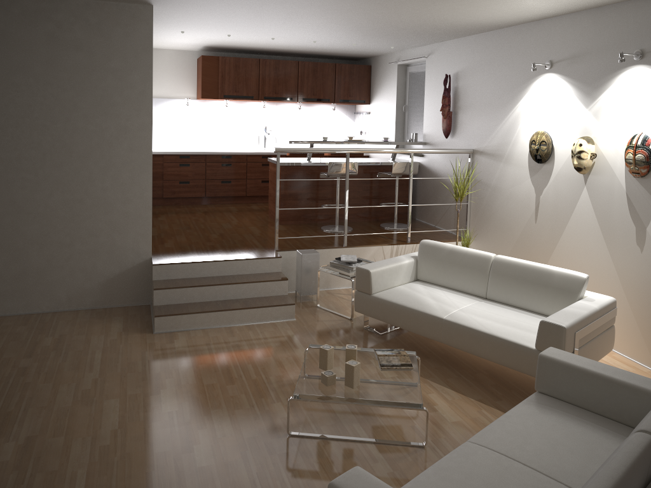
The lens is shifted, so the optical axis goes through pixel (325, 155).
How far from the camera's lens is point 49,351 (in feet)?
13.8

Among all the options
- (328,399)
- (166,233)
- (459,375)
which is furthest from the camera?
(166,233)

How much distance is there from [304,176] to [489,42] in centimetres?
272

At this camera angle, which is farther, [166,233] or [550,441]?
[166,233]

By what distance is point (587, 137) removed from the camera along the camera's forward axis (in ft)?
15.5

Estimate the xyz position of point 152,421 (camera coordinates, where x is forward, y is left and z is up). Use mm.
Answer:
(3292, 1024, -1577)

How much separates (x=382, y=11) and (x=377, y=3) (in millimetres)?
344

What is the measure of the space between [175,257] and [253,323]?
1.03 metres

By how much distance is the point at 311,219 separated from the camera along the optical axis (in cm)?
713

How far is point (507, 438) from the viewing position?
2.52 meters

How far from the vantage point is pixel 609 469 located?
1.76 m

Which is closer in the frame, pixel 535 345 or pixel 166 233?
pixel 535 345

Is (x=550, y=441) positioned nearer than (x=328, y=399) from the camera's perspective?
Yes

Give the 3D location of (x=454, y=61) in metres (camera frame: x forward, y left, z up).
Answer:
(6.74, -1.56, 1.13)

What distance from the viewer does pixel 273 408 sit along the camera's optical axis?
11.4 ft

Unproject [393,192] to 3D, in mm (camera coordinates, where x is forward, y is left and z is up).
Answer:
(7479, -910, -509)

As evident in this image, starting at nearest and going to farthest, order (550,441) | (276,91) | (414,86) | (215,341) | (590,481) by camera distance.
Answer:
1. (590,481)
2. (550,441)
3. (215,341)
4. (414,86)
5. (276,91)

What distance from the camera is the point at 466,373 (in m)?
4.03

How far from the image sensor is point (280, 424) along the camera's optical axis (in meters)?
3.30

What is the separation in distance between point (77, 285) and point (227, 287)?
4.54 feet

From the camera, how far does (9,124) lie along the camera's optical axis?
4799 mm

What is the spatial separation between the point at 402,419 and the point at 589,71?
10.6 ft

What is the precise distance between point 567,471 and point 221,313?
312 cm
